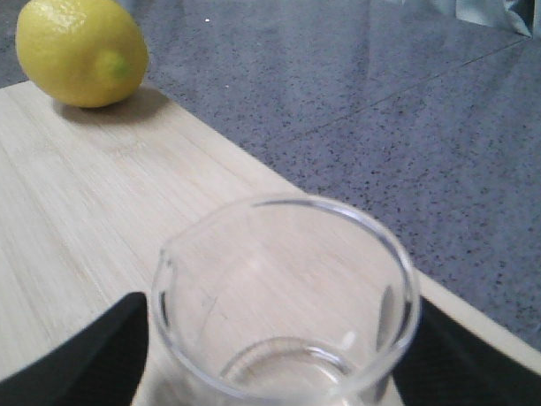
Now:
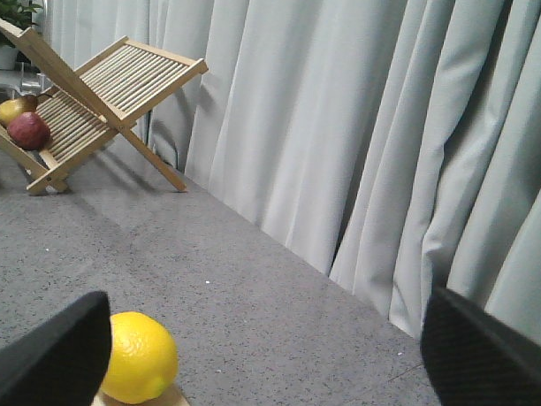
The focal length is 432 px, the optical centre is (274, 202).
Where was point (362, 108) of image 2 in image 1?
out of view
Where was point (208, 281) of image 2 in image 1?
[207, 19]
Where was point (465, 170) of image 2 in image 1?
out of view
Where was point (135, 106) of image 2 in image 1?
out of view
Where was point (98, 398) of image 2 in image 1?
[52, 110]
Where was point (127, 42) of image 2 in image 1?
out of view
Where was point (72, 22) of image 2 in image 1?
out of view
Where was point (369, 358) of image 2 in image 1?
[433, 51]
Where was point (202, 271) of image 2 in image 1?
[200, 12]
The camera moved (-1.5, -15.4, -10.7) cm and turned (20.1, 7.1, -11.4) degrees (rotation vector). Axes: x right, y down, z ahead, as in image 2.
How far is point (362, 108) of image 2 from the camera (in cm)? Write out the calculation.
Same point in image 1: out of view, so can't triangulate
Depth by eye: about 64.0 cm
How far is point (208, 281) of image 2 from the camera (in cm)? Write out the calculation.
Same point in image 1: (207, 19)
Lens distortion: small
Without the rotation = (207, 19) rotated by (-20.1, -7.1, 11.4) degrees = (180, 164)
Disparity in y = 164 - 281 = -117 px
Pixels from centre = 164 - 202 = -38 px
Depth = (focal length * move down - pixels from centre * move ahead) / disparity = (432 * (-15.4) - (-38) * (-10.7)) / (-117) = (-6652.8 - 406.6) / (-117) = -7059.4 / (-117) = 60.3 cm
